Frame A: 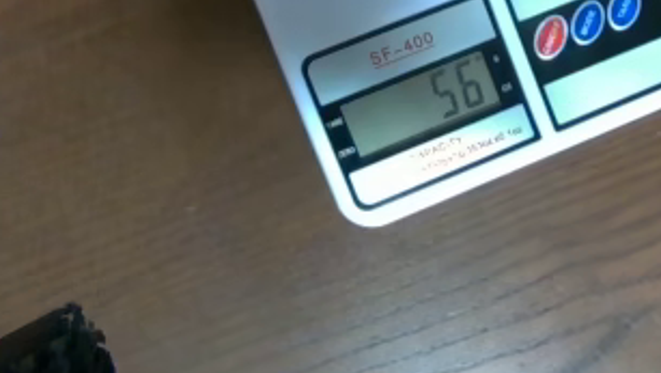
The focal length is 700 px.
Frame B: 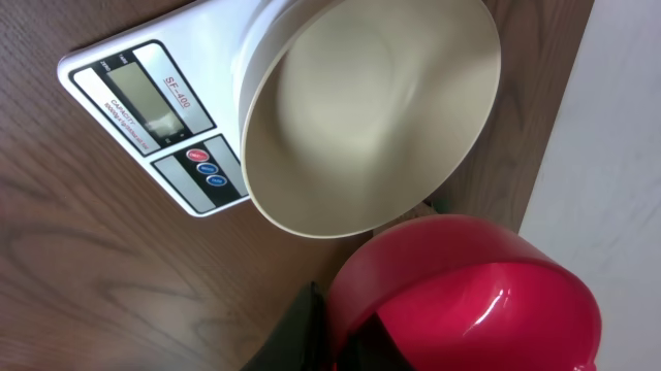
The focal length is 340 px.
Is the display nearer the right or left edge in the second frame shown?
left
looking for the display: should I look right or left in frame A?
right
